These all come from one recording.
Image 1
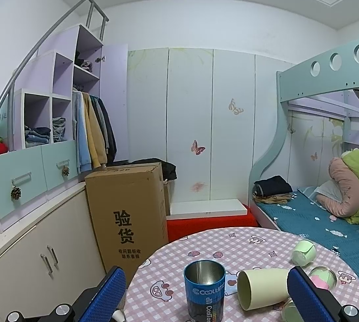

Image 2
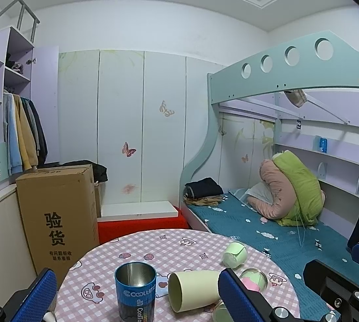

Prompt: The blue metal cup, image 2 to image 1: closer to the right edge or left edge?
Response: Right edge

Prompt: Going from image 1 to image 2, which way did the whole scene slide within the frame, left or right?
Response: Left

